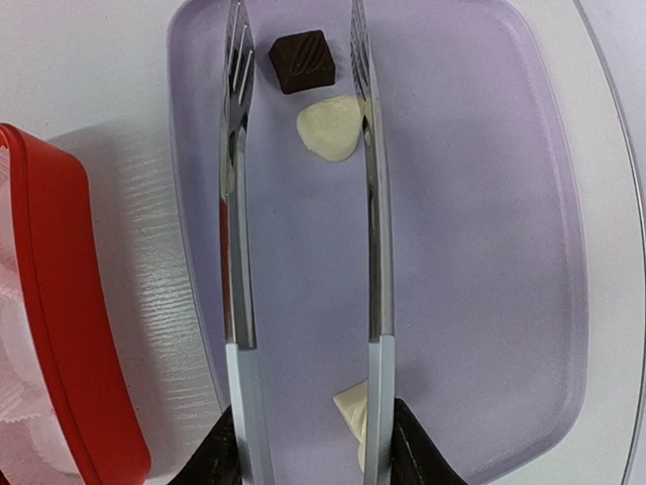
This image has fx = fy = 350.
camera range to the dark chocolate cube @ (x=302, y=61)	14.4 centimetres
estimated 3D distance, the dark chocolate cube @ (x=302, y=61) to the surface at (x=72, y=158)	11.9 centimetres
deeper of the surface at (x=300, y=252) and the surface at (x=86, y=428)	The surface at (x=300, y=252)
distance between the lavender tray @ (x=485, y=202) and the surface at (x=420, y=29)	10.6 centimetres
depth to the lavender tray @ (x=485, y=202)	17.2 centimetres
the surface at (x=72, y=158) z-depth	13.5 centimetres
